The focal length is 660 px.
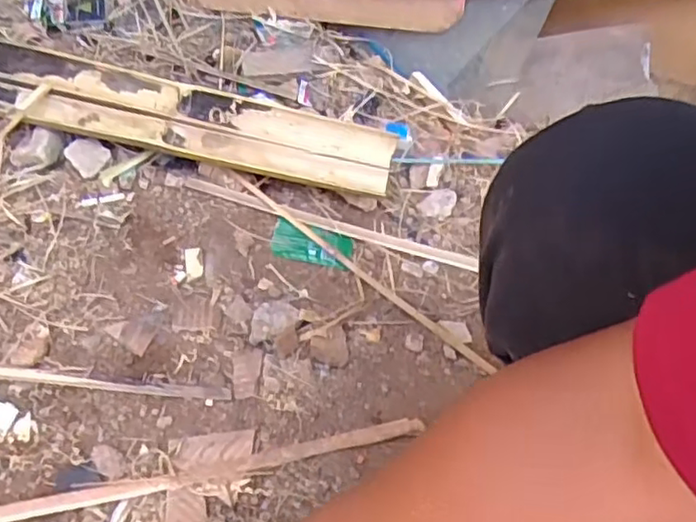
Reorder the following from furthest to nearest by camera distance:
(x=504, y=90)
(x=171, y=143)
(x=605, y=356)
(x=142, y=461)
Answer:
1. (x=504, y=90)
2. (x=171, y=143)
3. (x=142, y=461)
4. (x=605, y=356)

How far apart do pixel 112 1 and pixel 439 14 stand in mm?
521

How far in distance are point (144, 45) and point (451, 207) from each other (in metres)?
0.513

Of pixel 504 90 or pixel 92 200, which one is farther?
pixel 504 90

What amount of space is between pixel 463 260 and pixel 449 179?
0.132 m

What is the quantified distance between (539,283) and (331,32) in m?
0.753

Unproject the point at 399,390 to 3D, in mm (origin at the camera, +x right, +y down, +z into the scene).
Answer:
(55, 140, 719)

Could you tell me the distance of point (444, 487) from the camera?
0.301 metres

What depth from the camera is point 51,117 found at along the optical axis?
84.8 cm

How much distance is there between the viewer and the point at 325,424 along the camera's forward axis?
2.211 feet

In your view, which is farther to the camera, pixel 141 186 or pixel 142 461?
pixel 141 186

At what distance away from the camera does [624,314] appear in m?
0.315

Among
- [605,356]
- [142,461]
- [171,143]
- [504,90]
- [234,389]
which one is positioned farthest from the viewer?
[504,90]

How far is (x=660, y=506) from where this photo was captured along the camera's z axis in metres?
0.259

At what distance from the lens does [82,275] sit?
2.476ft

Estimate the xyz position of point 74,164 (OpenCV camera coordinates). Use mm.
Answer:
(-357, -126, 838)

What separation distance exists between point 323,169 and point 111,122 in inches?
11.31

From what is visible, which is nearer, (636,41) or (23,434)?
(23,434)

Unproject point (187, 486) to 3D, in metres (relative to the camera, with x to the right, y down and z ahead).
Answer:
(-0.149, 0.208, 0.607)

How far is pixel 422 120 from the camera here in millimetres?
918

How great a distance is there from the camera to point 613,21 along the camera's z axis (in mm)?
888

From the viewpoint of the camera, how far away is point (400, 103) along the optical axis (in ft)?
3.088

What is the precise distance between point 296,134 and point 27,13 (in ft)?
1.552
